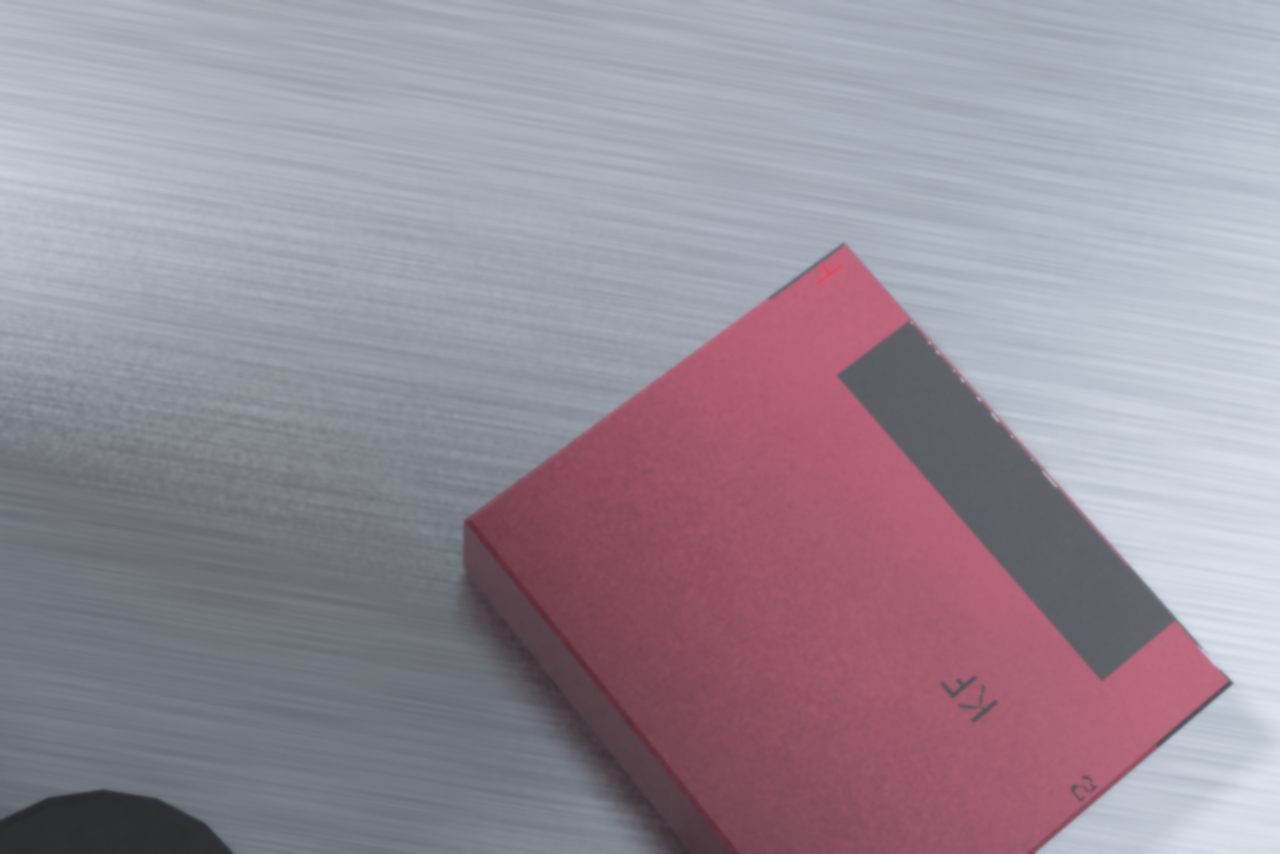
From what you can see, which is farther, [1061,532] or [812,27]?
[812,27]

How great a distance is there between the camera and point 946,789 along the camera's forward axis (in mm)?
318

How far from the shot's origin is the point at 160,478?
352 millimetres

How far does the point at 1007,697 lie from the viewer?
323 millimetres

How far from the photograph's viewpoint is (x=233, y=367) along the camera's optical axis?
35.9 centimetres

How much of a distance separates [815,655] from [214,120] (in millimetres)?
137

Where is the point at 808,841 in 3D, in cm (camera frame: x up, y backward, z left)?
(-5.8, -31.4, -2.4)

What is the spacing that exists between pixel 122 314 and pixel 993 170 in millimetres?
147

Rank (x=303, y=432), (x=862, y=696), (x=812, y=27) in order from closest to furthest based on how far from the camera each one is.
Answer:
(x=862, y=696) < (x=303, y=432) < (x=812, y=27)

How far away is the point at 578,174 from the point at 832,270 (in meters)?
0.054

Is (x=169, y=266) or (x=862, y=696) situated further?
(x=169, y=266)

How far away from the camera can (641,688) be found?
1.047 ft

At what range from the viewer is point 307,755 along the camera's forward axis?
33.9 centimetres

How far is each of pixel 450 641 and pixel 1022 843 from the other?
0.302 ft

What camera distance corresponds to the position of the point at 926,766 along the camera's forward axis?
319 millimetres

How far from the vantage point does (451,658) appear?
0.346 m

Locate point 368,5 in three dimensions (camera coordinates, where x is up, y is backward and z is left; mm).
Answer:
(72, -383, 46)

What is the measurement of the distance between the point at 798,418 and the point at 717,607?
0.104 feet

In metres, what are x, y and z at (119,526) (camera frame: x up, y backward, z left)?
(-0.015, -0.349, 0.081)

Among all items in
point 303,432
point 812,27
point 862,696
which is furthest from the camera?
point 812,27

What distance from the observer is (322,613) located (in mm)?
347

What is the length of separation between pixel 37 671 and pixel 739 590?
0.107 metres
